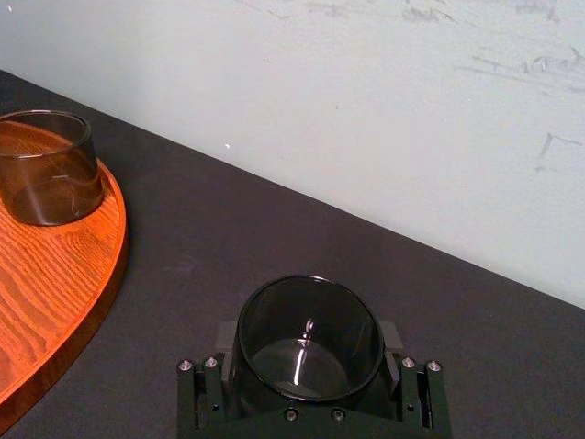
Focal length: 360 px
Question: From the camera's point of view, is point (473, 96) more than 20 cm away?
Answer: yes

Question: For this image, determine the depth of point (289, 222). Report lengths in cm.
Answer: around 32.0 cm

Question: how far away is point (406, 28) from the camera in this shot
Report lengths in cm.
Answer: around 25.5 cm

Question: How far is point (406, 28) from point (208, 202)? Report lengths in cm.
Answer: around 20.8 cm

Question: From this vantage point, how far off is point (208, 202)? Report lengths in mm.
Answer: around 324 mm

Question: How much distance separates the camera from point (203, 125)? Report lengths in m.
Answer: around 0.376 m

